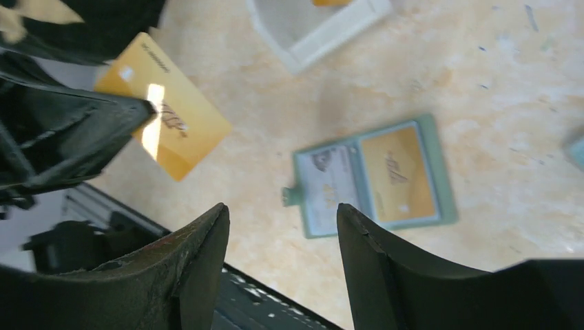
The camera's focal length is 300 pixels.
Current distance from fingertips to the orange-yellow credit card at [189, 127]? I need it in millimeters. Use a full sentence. The Euclidean distance from the gripper fingertips to the orange-yellow credit card at [189, 127] is 87 millimeters.
